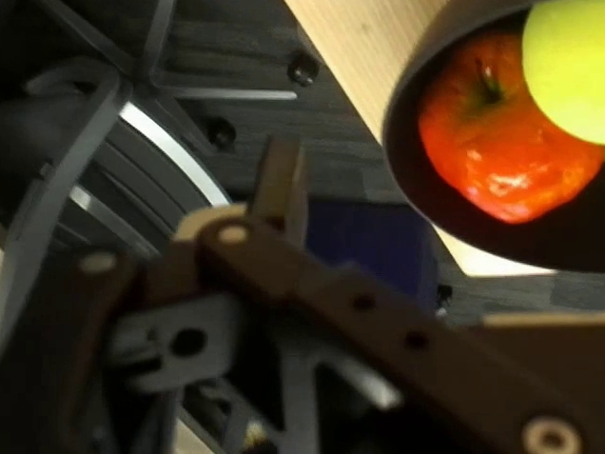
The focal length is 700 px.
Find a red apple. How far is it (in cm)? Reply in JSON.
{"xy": [516, 164], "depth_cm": 26.4}
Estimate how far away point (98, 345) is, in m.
0.088
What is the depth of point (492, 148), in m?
0.265
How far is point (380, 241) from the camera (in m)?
1.928
